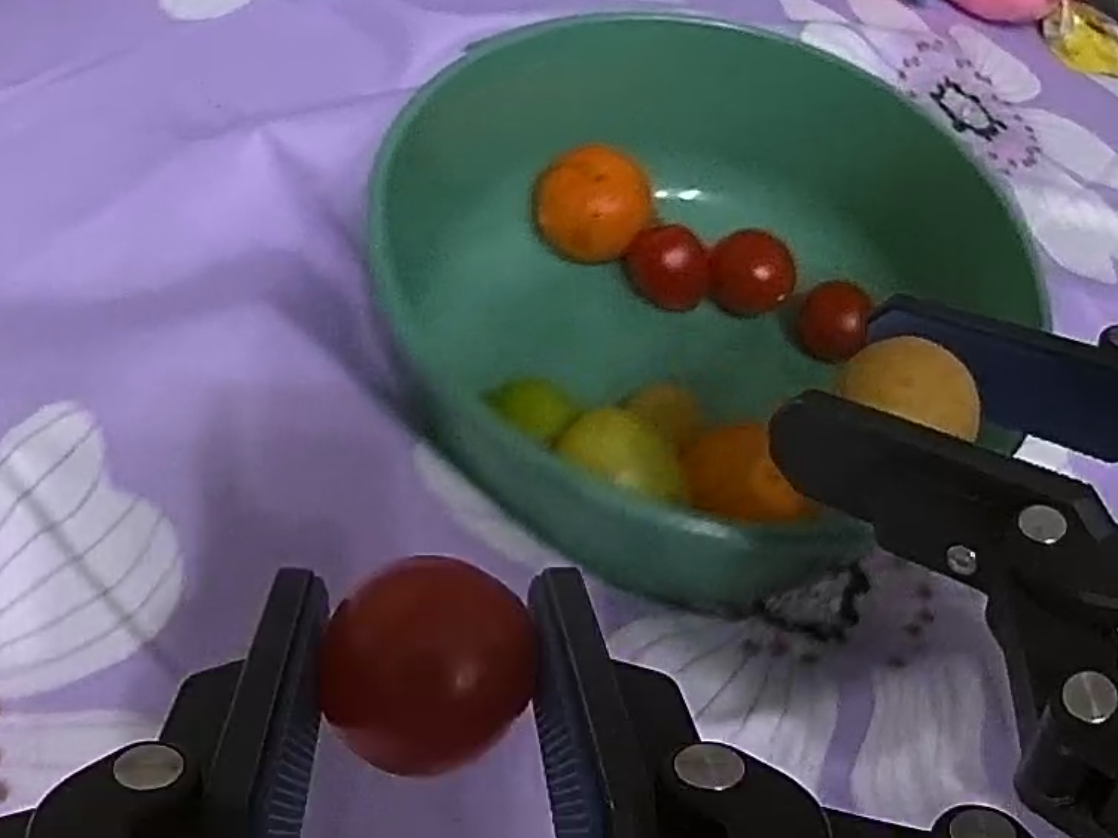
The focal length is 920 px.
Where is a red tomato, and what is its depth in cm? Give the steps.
Location: (435, 651)
Endpoints: (347, 744), (505, 586)
Span in the image = √((505 − 347)² + (744 − 586)²) = 223 px
Actual span ≈ 2.7 cm
Distance = focal length × actual span / span in the image = 920 × 2.7 / 223 = 11.1 cm
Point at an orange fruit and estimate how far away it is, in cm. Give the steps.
Location: (591, 201)
Endpoints: (551, 247), (631, 159)
Span in the image = √((631 − 551)² + (247 − 159)²) = 119 px
Actual span ≈ 4.2 cm
Distance = focal length × actual span / span in the image = 920 × 4.2 / 119 = 32.5 cm
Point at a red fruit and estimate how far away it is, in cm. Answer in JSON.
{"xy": [749, 261], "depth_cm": 30.1}
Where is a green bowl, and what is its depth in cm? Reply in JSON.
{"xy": [749, 127], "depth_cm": 32.0}
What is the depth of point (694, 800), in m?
0.07
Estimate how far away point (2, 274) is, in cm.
31.8
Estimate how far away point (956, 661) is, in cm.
21.0
